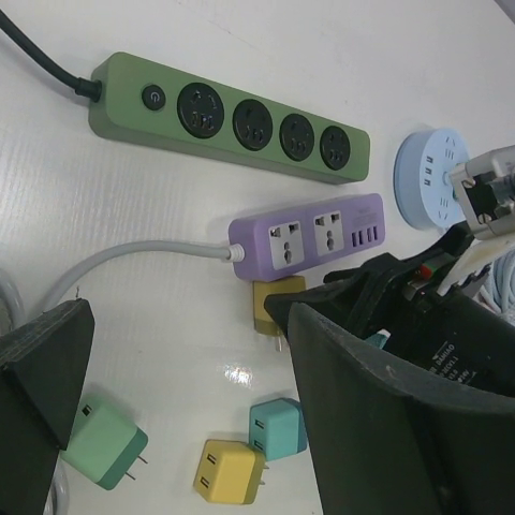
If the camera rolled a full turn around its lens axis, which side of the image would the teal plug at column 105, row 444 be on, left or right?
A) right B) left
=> B
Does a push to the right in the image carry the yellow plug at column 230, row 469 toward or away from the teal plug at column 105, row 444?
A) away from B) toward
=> A
